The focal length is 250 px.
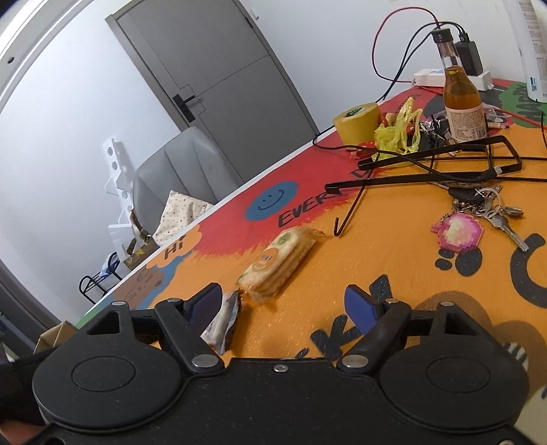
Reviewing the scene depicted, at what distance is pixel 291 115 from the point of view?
1.872 meters

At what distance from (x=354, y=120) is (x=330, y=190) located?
13.2cm

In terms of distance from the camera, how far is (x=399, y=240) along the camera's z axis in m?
0.214

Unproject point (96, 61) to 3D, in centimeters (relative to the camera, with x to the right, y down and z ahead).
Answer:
(-139.6, -124.6, 124.6)

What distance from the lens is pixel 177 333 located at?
69 mm

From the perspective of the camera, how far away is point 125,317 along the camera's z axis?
2.87 inches

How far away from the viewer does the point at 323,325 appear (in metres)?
0.192

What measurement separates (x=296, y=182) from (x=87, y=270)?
2.496m

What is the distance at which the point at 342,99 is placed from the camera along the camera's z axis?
121.4 cm

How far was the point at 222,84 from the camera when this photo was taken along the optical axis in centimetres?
163.3

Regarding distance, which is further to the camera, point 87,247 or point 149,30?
point 87,247

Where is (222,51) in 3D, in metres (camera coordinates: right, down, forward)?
(-0.426, -1.269, 1.514)

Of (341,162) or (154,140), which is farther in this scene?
(154,140)

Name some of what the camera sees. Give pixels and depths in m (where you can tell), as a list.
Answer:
- pink charm (458, 232): 0.178 m
- cracker packet (280, 263): 0.244 m
- black wire stand (410, 179)
- yellow bag (397, 131): 0.280 m
- yellow tape roll (357, 121): 0.349 m
- brown bottle (461, 99): 0.213 m

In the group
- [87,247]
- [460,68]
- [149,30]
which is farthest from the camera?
[87,247]

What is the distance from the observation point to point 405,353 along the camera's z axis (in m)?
0.056

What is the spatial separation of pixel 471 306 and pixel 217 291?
16.6cm

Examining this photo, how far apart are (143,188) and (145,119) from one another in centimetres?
94.2
